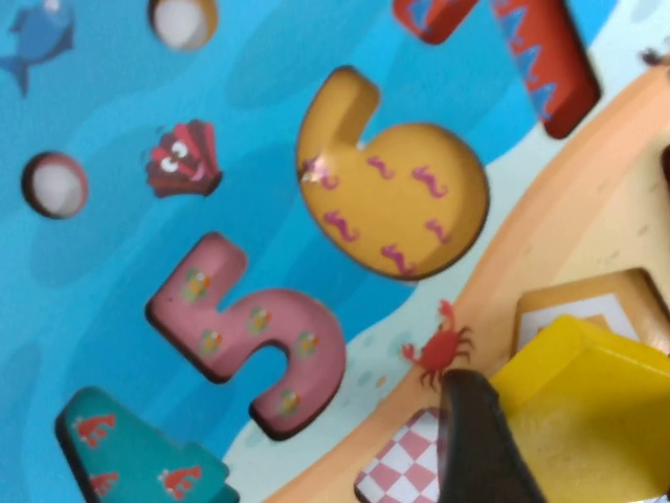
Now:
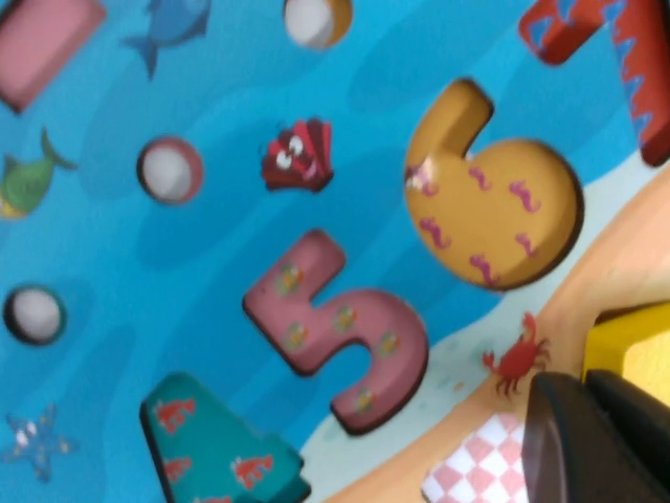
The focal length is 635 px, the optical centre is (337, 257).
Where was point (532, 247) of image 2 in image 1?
[444, 233]
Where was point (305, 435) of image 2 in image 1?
[226, 442]
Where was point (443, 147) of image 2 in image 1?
[337, 138]
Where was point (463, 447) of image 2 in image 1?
[397, 444]
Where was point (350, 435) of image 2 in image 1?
[273, 439]
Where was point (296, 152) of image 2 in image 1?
[181, 156]
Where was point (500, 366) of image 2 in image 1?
[422, 357]
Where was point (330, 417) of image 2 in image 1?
[251, 422]
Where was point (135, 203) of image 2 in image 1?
[26, 222]
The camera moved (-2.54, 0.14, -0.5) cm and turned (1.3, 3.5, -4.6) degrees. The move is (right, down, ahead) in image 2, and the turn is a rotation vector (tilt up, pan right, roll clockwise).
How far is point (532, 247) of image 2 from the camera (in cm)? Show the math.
Match in image 1: (444, 233)
Lens distortion: small
With the camera's turn undone = (444, 233) rotated by (-1.3, -3.5, 4.6) degrees = (405, 255)
Parallax in x = 405 - 532 = -127 px
Pixels from centre = 405 - 337 = 68 px
Depth = (focal length * move right - pixels from centre * move ahead) / parallax = (635 * (-2.54) - 68 * (-0.5)) / (-127) = (-1612.9 - (-34)) / (-127) = -1578.9 / (-127) = 12.4 cm
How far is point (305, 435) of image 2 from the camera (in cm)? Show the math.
Match in image 1: (226, 442)
Lens distortion: small
With the camera's turn undone = (226, 442) rotated by (-1.3, -3.5, 4.6) degrees = (169, 449)
Parallax in x = 169 - 305 = -136 px
Pixels from centre = 169 - 337 = -168 px
Depth = (focal length * move right - pixels from centre * move ahead) / parallax = (635 * (-2.54) - (-168) * (-0.5)) / (-136) = (-1612.9 - 84) / (-136) = -1696.9 / (-136) = 12.5 cm
